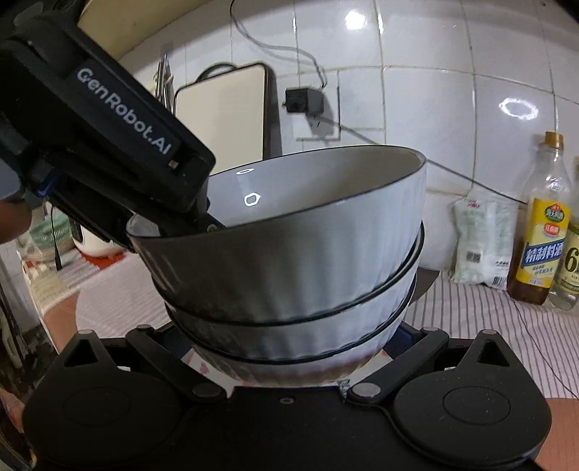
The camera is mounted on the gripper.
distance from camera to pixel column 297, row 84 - 43.2 centimetres.
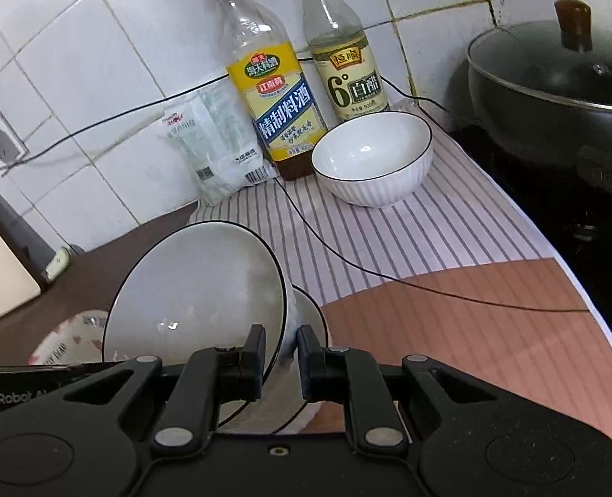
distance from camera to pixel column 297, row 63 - 34.7 centimetres.
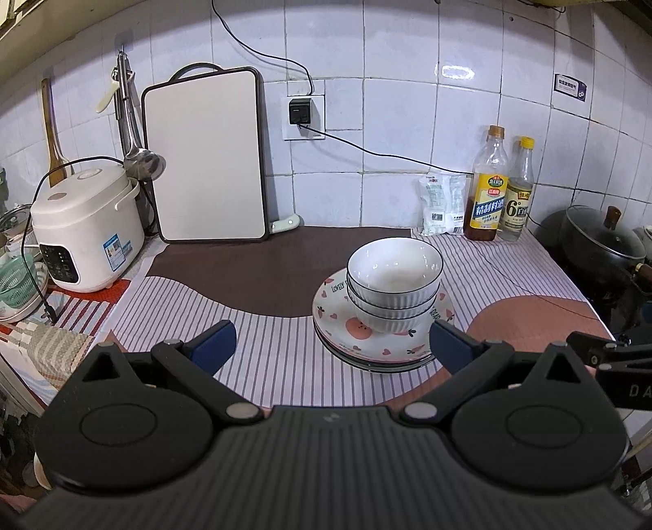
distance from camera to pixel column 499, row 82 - 52.1 centimetres.
